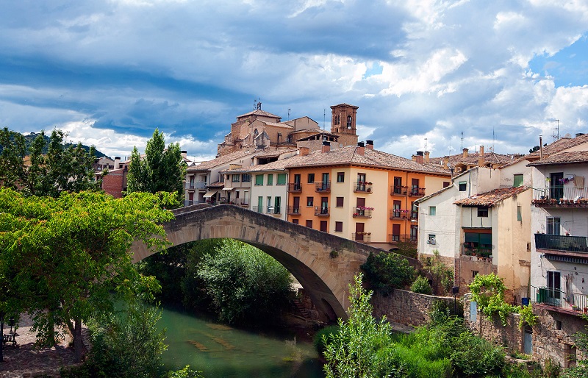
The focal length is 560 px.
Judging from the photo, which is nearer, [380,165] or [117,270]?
[117,270]

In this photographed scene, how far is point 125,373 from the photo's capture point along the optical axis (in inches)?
732

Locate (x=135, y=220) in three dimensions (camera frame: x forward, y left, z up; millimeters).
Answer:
(18562, 5262, -1062)

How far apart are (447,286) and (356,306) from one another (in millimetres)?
14724

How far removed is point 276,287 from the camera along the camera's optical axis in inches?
1287

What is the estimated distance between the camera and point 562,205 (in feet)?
70.6

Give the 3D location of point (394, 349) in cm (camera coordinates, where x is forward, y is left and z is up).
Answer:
(2111, -379, -607)

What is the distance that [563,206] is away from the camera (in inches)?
848

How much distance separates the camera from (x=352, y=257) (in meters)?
30.2

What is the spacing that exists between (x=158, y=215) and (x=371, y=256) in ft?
48.5

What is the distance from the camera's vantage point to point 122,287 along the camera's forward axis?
1783 cm

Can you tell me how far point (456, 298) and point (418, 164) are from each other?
1744cm

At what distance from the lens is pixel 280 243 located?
28.1m

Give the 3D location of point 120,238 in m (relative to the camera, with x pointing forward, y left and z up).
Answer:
(17.62, 5.46, -1.57)

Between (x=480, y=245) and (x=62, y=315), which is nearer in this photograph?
(x=62, y=315)

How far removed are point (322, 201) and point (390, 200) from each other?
4.83 metres

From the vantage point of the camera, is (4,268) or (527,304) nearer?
(4,268)

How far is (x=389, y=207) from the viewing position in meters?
39.4

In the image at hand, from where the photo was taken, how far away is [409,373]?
68.2ft

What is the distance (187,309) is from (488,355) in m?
20.6

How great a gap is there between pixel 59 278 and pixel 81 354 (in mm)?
3895

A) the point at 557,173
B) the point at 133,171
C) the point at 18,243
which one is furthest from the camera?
the point at 133,171

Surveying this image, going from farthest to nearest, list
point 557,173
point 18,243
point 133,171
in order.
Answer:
point 133,171, point 557,173, point 18,243
